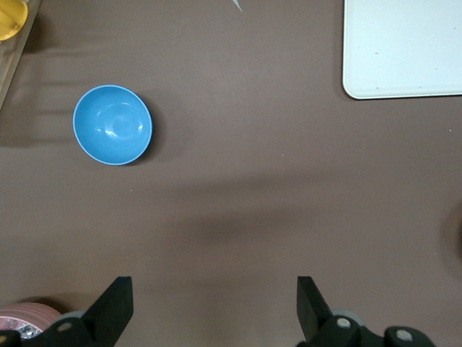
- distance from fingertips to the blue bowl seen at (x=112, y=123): 43.5 cm
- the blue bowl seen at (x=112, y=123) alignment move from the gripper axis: 21.0 cm to the left, then 12.9 cm up
